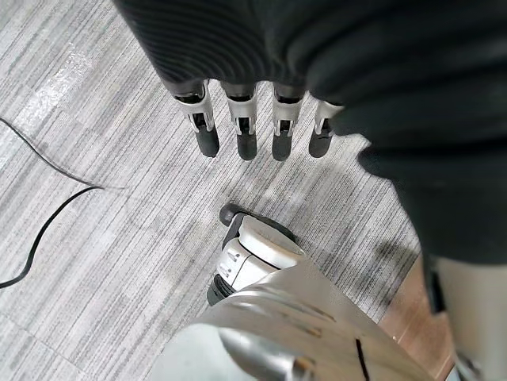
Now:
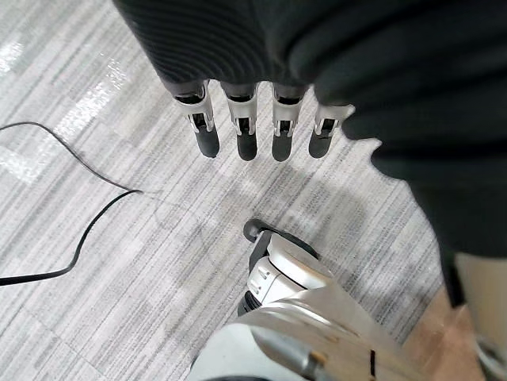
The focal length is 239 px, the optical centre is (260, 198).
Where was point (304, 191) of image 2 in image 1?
[279, 174]
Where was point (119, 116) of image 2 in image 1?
[81, 103]
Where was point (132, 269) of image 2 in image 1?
[106, 262]
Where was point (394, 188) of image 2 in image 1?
hidden
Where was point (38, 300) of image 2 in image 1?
[9, 300]
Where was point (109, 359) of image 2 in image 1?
[88, 355]
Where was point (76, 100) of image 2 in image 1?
[35, 89]
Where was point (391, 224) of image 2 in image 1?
[366, 202]
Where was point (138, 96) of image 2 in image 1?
[101, 81]
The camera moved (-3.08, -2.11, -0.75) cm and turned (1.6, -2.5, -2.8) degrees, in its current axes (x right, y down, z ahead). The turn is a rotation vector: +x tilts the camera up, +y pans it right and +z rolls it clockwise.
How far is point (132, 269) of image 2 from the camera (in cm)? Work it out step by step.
In image 1: (106, 262)
Lens distortion: small
Without the rotation = (106, 262) rotated by (-1.6, 2.5, 2.8) degrees = (116, 260)
Parallax in x = 116 - 132 = -16 px
Pixels from centre = 116 - 260 = -144 px
Depth = (focal length * move right - pixels from centre * move ahead) / parallax = (239 * (-3.08) - (-144) * (-0.75)) / (-16) = (-736.12 - 108) / (-16) = -844.12 / (-16) = 52.8 cm
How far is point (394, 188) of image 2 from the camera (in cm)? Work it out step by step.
In image 1: hidden, so can't triangulate
Depth by eye: about 53.2 cm
